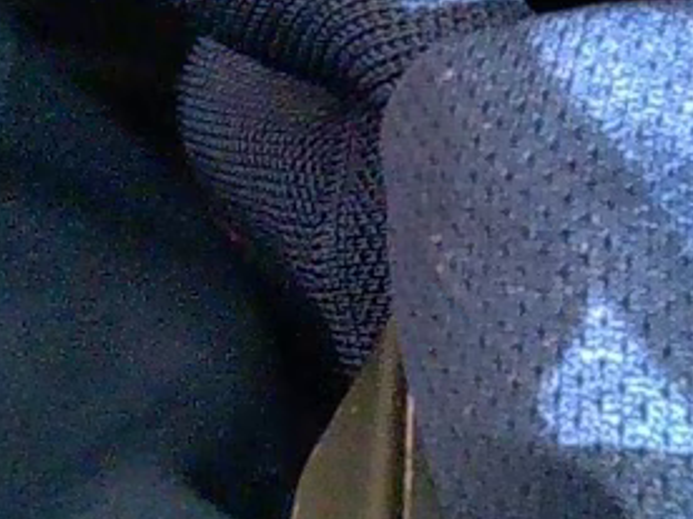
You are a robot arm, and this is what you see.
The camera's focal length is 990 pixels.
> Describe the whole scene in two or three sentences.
This is a dim, blurry close-up of several pieces of fabric bunched together. Dark material fills the left side, a ribbed dark fabric sits near the top middle, and a grey mesh-like fabric with light blue patches is on the right. A smooth olive or brownish piece shows at the bottom between them.
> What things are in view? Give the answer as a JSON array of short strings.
["dark fabric", "dark ribbed fabric", "grey and light blue mesh fabric", "smooth olive-brown piece"]
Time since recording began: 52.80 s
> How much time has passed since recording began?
52.80 s
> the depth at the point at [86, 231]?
188 mm
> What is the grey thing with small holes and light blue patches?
A piece of mesh-like fabric
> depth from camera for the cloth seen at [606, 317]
66 mm
